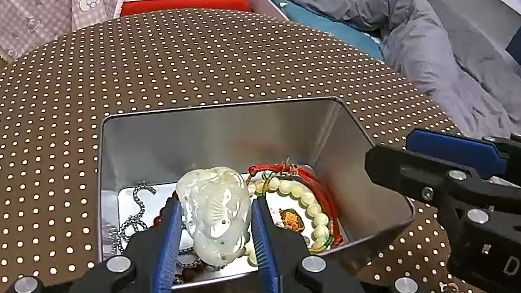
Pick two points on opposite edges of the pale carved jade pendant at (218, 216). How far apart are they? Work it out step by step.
True size ≈ 4.0 cm
Opposite edges: (207, 168), (229, 263)
Apparent size = sqrt((229 - 207)^2 + (263 - 168)^2) = 98 px
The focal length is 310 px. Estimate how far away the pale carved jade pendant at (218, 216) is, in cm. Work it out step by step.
Distance = focal length * true size / apparent size = 310 * 4.0 / 98 = 12.7 cm
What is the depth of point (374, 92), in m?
0.315
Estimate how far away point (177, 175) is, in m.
0.198
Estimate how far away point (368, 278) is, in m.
0.163
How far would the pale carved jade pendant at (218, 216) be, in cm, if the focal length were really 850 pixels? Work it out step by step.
Distance = focal length * true size / apparent size = 850 * 4.0 / 98 = 34.7 cm
